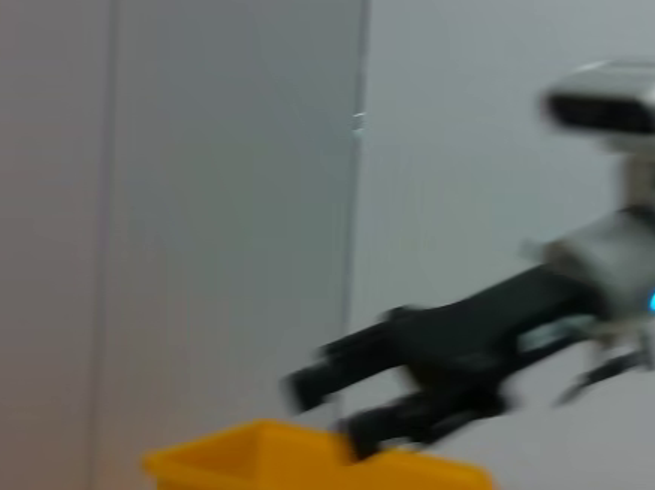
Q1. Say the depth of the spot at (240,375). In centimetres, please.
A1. 80.0

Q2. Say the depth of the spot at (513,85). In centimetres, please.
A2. 91.6

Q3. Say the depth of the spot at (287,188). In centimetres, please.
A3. 85.1

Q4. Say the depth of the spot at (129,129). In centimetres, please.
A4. 63.2

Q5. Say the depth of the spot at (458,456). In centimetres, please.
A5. 95.4

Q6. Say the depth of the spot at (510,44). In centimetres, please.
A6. 91.6

